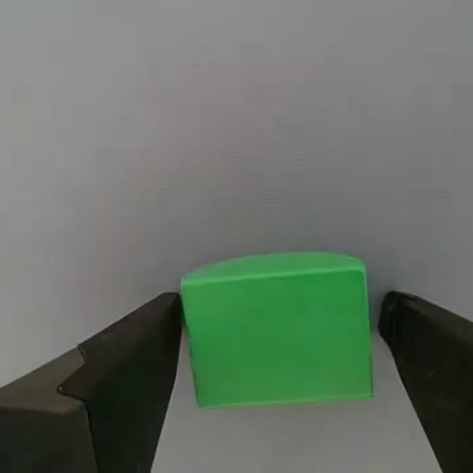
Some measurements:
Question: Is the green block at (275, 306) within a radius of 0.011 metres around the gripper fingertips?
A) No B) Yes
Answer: A

